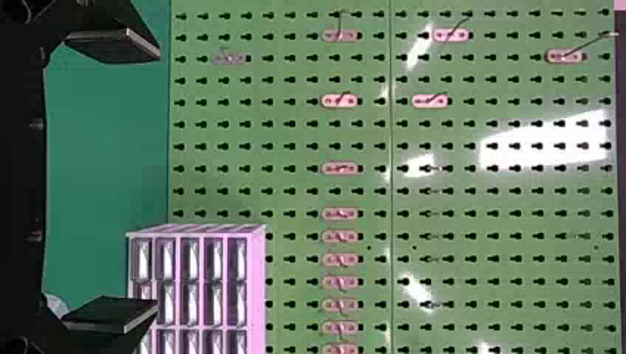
What's the distance to the point at (265, 201) from the camera position in centimeters? Number only.
Answer:
71.1
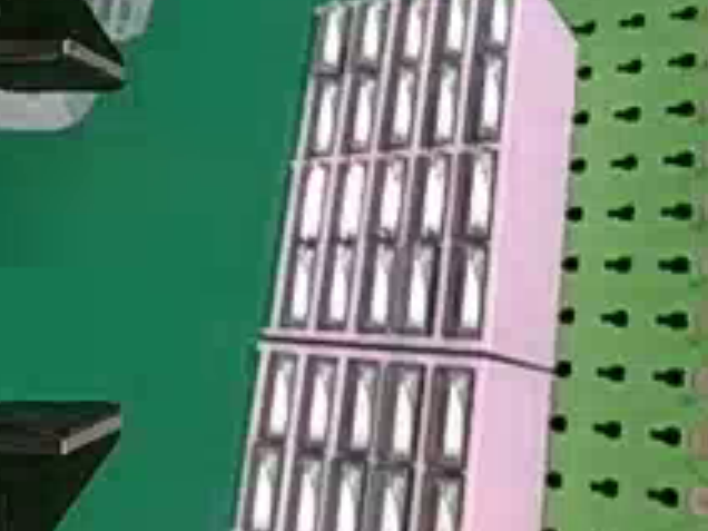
What's the distance to the point at (692, 235) from the camera position in centimeters? Number only.
Answer:
61.4
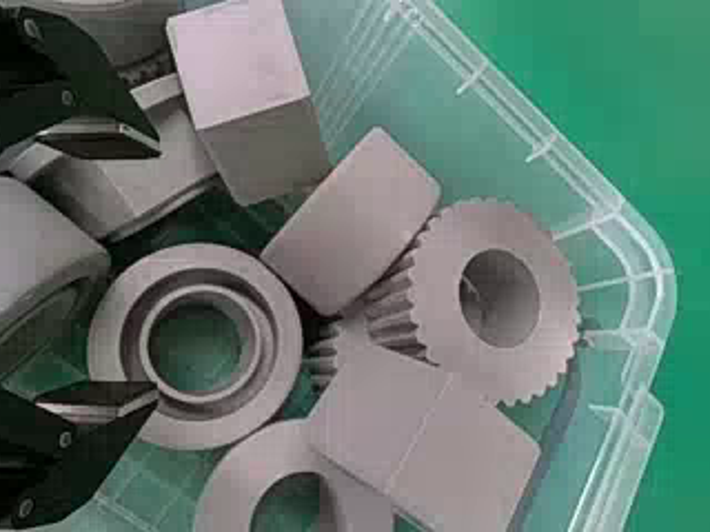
What's the distance to the point at (236, 502) from the camera position in centimeters? Number only.
Answer:
22.3
